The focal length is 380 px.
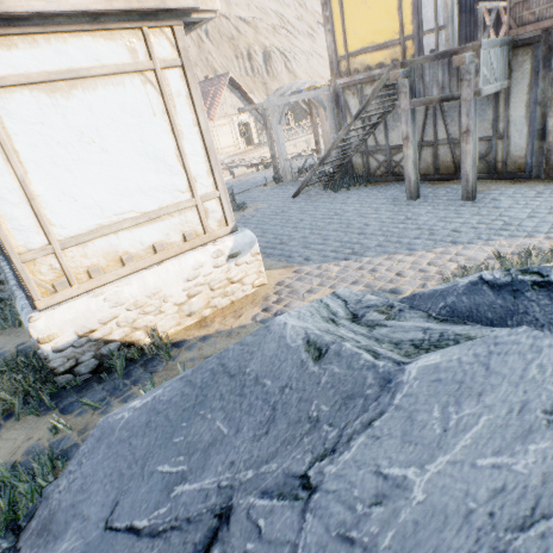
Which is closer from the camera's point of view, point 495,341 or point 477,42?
point 495,341

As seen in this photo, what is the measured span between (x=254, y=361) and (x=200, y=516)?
80cm

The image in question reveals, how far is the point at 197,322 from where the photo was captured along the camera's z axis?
19.3 ft

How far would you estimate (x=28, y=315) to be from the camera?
4.83 m

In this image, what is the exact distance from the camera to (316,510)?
60.1 inches

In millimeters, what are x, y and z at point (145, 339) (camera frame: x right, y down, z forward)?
(-1835, 900, 5496)

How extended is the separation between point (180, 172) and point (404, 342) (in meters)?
4.54

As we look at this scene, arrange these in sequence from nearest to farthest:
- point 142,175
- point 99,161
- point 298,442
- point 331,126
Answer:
point 298,442, point 99,161, point 142,175, point 331,126

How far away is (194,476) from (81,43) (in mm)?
4958

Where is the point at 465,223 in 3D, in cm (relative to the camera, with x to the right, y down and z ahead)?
(368, -102, 724)

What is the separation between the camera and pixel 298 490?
1631 millimetres

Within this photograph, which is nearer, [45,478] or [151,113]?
[45,478]

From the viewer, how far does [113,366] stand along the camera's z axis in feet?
16.9

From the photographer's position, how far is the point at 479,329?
1.98 meters

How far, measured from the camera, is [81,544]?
221 centimetres

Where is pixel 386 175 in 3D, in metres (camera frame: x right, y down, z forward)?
(3.44, -3.10, 11.75)

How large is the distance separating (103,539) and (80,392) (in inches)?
120

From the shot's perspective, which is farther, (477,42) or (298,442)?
(477,42)

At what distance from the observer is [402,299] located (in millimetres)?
3105

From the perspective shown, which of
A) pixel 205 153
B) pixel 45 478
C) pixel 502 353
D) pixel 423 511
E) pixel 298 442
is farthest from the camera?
pixel 205 153

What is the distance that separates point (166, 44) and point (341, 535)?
19.0ft

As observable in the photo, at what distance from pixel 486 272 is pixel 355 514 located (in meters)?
1.59

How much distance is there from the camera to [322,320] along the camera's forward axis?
234 centimetres
